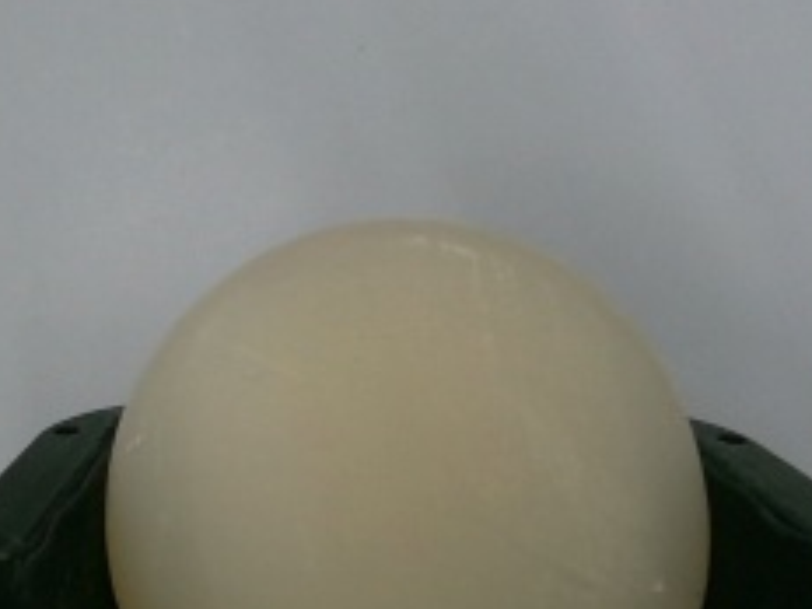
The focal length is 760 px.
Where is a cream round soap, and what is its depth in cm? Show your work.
Pixel: (407, 530)
Opposite edges: (110, 519), (705, 519)
Size in the image = 705 - 110 = 595 px
Physical size: about 5.9 cm
Distance from the camera = focal length * physical size / size in the image = 760 * 5.9 / 595 = 7.5 cm
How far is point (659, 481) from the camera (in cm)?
7.3
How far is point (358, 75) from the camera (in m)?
0.127
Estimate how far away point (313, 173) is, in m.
0.123
